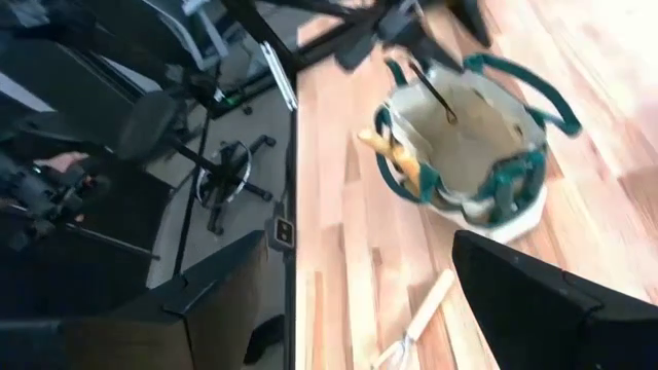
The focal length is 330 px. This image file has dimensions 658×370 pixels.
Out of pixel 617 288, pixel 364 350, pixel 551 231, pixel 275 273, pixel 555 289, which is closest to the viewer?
pixel 555 289

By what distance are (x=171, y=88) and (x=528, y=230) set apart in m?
0.797

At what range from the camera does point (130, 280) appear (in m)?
2.189

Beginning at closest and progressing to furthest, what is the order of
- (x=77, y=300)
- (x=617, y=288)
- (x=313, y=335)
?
(x=617, y=288)
(x=313, y=335)
(x=77, y=300)

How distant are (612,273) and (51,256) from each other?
2465mm

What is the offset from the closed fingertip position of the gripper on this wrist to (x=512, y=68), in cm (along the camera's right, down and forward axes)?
(18.0, -14.5, 24.8)

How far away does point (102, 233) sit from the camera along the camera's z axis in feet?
6.987

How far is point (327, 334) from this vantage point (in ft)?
1.563

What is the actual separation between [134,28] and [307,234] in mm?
2286

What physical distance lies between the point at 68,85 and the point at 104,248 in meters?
1.091

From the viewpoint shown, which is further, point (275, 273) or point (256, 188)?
point (256, 188)

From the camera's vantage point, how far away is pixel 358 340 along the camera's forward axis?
449 mm

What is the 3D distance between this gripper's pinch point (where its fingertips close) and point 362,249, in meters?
0.407

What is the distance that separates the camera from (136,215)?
92.05 inches

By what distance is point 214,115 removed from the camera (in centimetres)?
90.9

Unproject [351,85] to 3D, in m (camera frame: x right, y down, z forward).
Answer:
(0.032, -0.206, 0.688)

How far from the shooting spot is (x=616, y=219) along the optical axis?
1.178 feet

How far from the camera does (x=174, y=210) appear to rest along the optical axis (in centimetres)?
244.2

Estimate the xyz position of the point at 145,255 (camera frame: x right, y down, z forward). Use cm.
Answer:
(-132.8, 48.7, 231.3)

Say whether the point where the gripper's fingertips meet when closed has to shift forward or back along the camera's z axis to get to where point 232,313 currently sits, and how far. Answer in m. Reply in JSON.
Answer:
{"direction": "back", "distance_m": 0.031}

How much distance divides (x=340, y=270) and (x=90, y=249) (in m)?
2.182

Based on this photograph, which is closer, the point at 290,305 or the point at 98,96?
the point at 290,305

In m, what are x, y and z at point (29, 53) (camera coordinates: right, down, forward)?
(-1.880, -0.809, 2.026)

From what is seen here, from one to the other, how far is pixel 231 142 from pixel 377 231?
6.415ft

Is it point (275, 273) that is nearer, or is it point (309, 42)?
point (275, 273)

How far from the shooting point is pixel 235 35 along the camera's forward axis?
2069mm

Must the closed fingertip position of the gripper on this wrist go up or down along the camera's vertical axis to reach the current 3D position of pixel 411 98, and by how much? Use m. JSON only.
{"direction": "up", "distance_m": 0.129}
